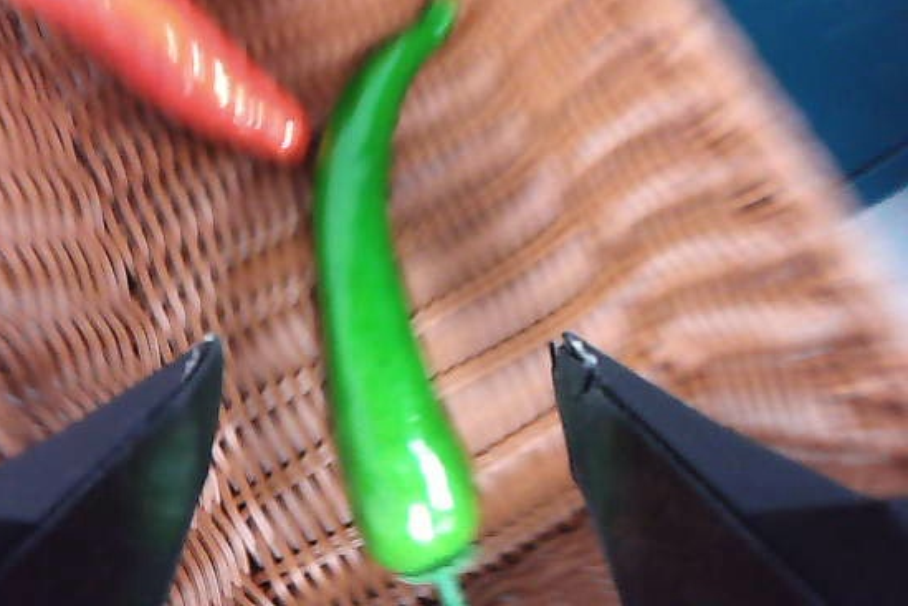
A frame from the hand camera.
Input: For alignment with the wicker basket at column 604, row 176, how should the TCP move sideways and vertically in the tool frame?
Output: Right 6 centimetres, then up 1 centimetre.
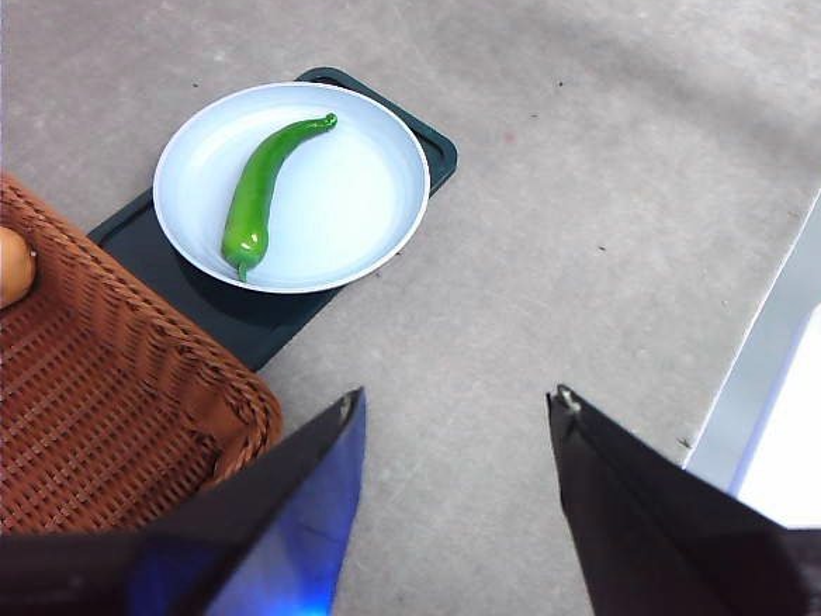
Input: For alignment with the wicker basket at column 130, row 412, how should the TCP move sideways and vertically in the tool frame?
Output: Left 20 centimetres, then down 14 centimetres.
